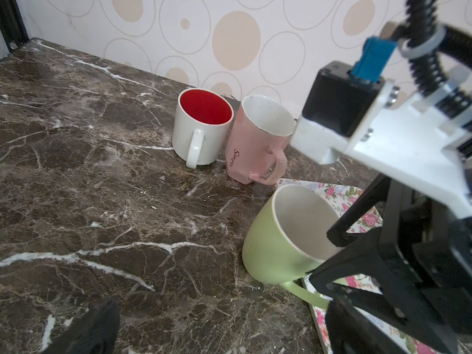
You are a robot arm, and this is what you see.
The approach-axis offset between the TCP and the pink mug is 8 inches.
